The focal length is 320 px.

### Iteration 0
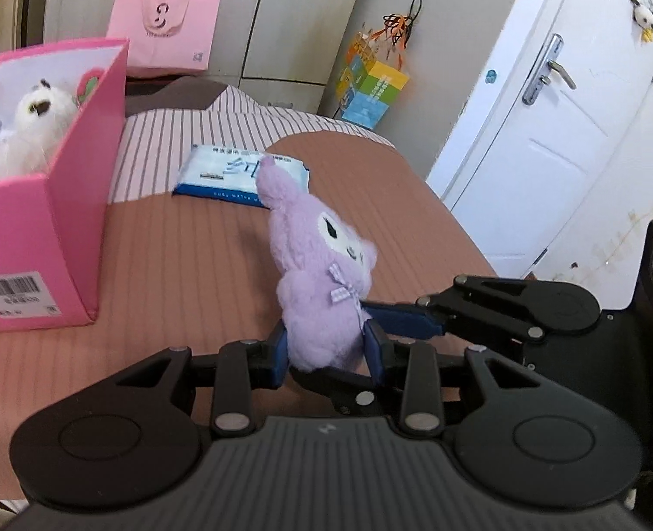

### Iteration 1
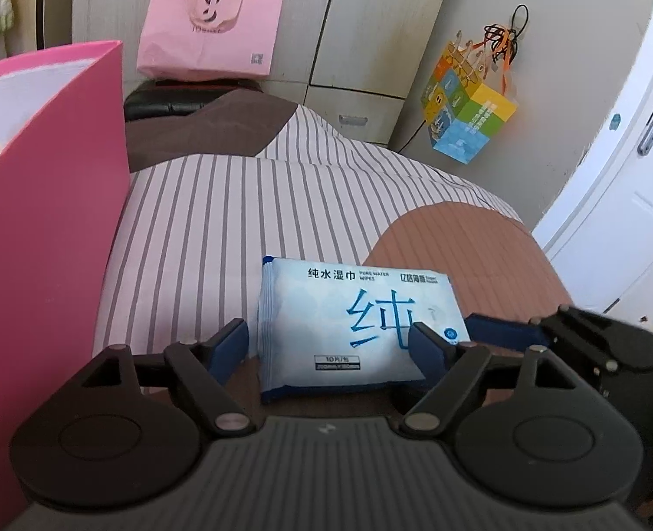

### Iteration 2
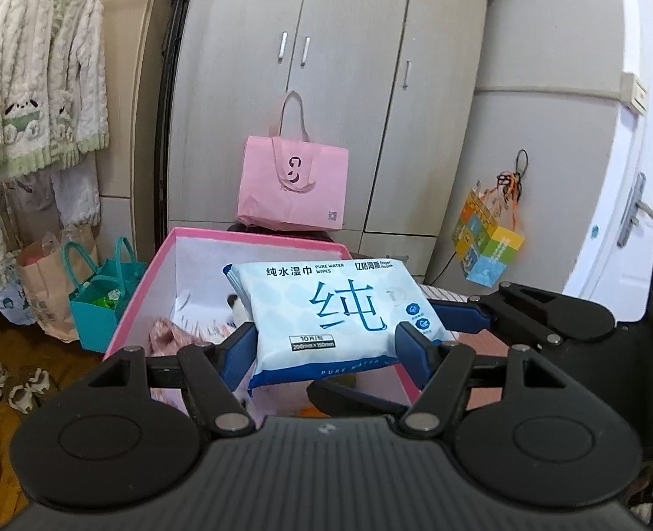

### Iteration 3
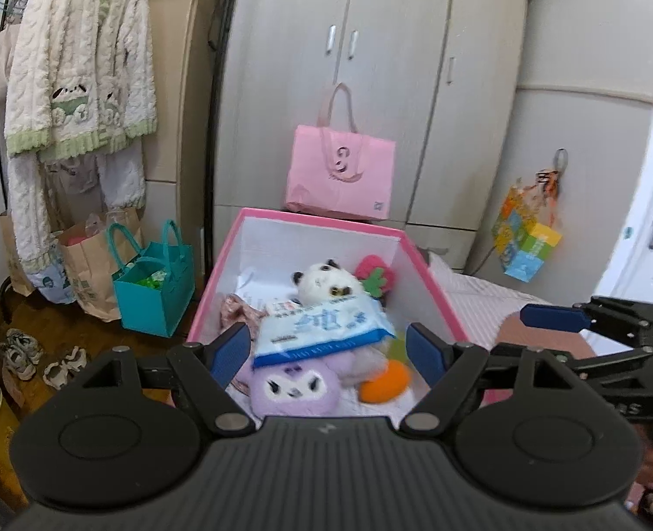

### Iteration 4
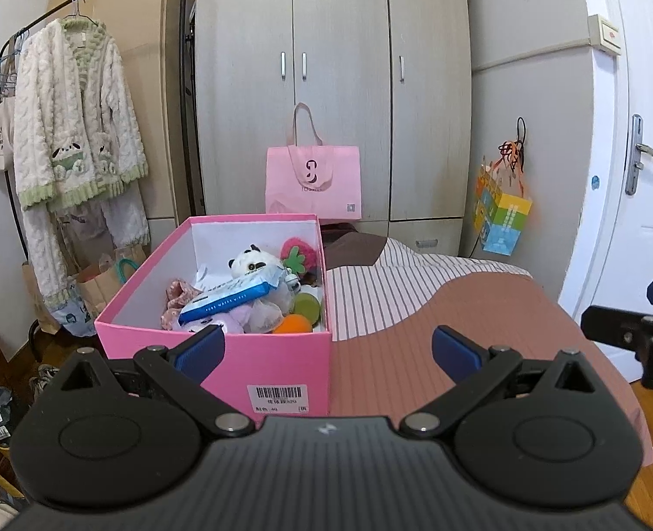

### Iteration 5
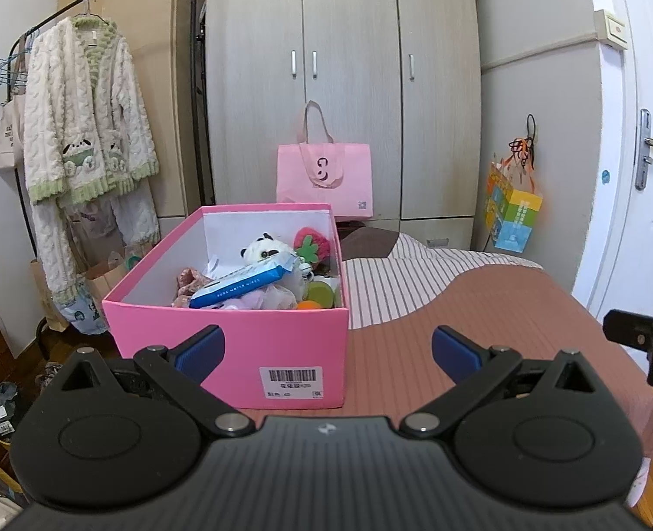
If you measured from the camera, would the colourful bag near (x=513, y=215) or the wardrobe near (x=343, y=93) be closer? The colourful bag.
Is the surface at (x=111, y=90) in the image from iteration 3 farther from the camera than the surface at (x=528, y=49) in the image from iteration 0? Yes.
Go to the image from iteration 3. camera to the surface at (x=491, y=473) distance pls About 0.042 m.
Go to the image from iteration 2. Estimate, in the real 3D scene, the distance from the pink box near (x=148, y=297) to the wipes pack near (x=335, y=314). About 0.184 m.
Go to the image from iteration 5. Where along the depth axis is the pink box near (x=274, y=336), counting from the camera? About 0.228 m.
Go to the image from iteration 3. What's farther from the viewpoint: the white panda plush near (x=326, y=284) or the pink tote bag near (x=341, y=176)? The pink tote bag.
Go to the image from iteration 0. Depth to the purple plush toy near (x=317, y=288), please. About 0.152 m.
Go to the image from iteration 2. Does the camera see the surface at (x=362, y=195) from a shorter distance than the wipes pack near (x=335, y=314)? No.
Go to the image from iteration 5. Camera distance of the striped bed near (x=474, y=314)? About 0.396 m.
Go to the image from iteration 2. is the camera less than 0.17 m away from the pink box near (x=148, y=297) No.
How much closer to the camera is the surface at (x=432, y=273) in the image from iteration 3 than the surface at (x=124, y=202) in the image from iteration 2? 0.403 m.
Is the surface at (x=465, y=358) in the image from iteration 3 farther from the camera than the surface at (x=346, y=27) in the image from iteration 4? No.
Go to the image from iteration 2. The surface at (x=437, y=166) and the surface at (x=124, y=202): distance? About 1.179 m.
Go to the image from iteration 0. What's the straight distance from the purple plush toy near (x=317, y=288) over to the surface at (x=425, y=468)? About 0.111 m.
